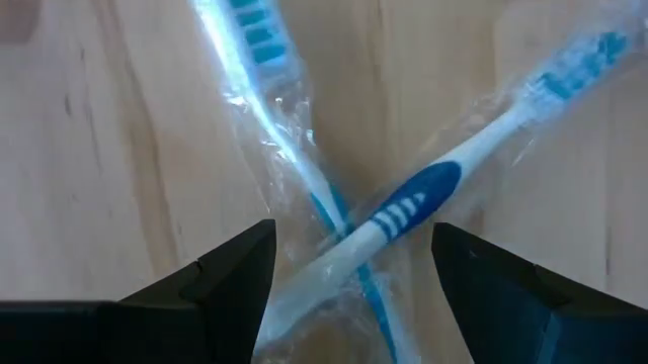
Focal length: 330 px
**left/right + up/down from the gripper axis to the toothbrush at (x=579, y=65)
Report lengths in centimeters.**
Right: 8.0 centimeters / up: 5.6 centimeters

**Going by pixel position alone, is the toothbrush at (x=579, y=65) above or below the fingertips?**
Above

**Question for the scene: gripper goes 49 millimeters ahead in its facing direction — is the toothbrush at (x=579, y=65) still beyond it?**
No

